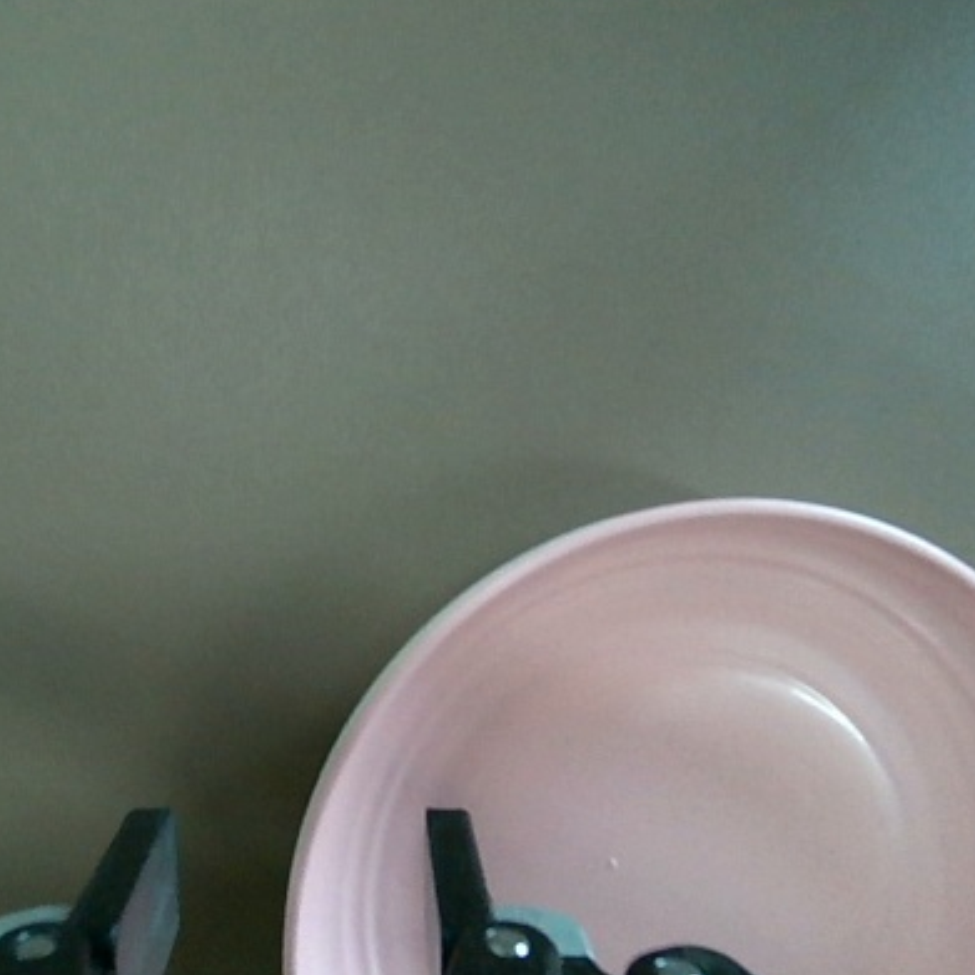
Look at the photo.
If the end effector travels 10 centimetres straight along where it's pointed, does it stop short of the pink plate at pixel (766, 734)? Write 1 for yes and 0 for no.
0
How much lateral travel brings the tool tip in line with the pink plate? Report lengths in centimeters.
right: 11.0
